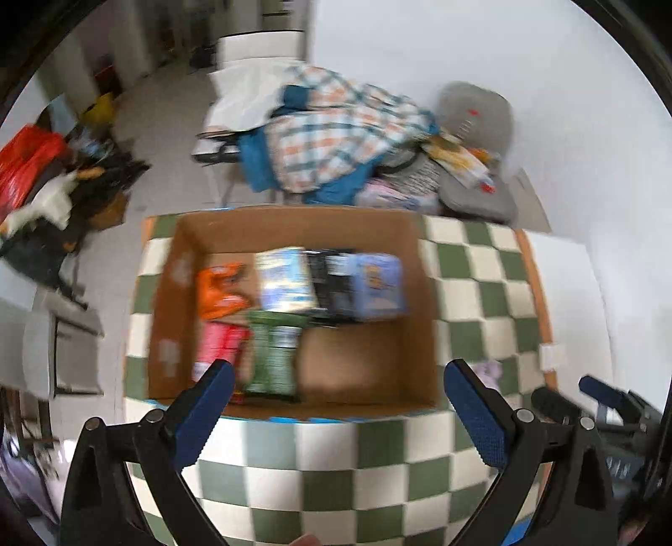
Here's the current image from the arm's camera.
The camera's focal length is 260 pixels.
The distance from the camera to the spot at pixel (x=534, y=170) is 77.9 centimeters.
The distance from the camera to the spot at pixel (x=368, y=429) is 32.3 centimeters.
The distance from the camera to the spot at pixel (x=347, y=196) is 91.8 centimeters.
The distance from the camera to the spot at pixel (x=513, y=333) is 39.7 centimeters.
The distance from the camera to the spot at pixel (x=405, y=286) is 35.6 centimeters.
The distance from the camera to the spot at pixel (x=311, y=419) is 22.1 centimeters.
